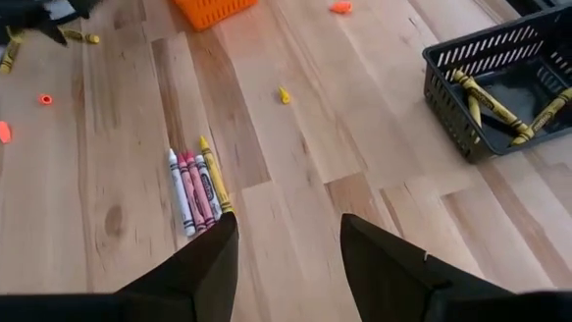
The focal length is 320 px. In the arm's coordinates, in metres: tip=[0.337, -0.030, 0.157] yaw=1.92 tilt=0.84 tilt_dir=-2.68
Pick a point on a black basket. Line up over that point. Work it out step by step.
Black basket: pixel (514, 55)
Spot straight below the gripper: (303, 288)
Offset right in the picture ≈ 0.217 m
Offset up in the picture ≈ 0.209 m
Picture right, in the arm's axes = (cos(yaw), sin(yaw)) = (cos(1.92), sin(1.92)) = (-0.342, 0.940)
Picture up, in the arm's axes = (-sin(yaw), cos(yaw)) = (-0.940, -0.342)
Move = offset right * picture right + offset up * picture up = 0.217 * (-0.342, 0.940) + 0.209 * (-0.940, -0.342) = (-0.271, 0.133) m
Target = tip + move = (0.337, -0.030) + (-0.271, 0.133) = (0.066, 0.103) m
Length of the move = sqrt((-0.271)^2 + 0.133^2) = 0.302 m
Already lined up (within 0.02 m)? 0.302 >= 0.02, so no
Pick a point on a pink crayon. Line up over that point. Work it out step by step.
Pink crayon: pixel (200, 191)
Spot straight below the gripper: (303, 288)
Offset right in the picture ≈ -0.090 m
Offset up in the picture ≈ 0.085 m
Picture right, in the arm's axes = (cos(yaw), sin(yaw)) = (cos(1.92), sin(1.92)) = (-0.342, 0.940)
Picture up, in the arm's axes = (-sin(yaw), cos(yaw)) = (-0.940, -0.342)
Move = offset right * picture right + offset up * picture up = -0.090 * (-0.342, 0.940) + 0.085 * (-0.940, -0.342) = (-0.049, -0.114) m
Target = tip + move = (0.337, -0.030) + (-0.049, -0.114) = (0.288, -0.144) m
Length of the move = sqrt((-0.049)^2 + (-0.114)^2) = 0.124 m
Already lined up (within 0.02 m)? 0.124 >= 0.02, so no
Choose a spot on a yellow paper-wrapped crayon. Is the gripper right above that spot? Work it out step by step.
Yellow paper-wrapped crayon: pixel (477, 92)
Spot straight below the gripper: (303, 288)
Offset right in the picture ≈ 0.171 m
Offset up in the picture ≈ 0.169 m
Picture right, in the arm's axes = (cos(yaw), sin(yaw)) = (cos(1.92), sin(1.92)) = (-0.342, 0.940)
Picture up, in the arm's axes = (-sin(yaw), cos(yaw)) = (-0.940, -0.342)
Move = offset right * picture right + offset up * picture up = 0.171 * (-0.342, 0.940) + 0.169 * (-0.940, -0.342) = (-0.217, 0.103) m
Target = tip + move = (0.337, -0.030) + (-0.217, 0.103) = (0.120, 0.073) m
Length of the move = sqrt((-0.217)^2 + 0.103^2) = 0.240 m
Lined up (within 0.02 m)? 0.240 >= 0.02, so no
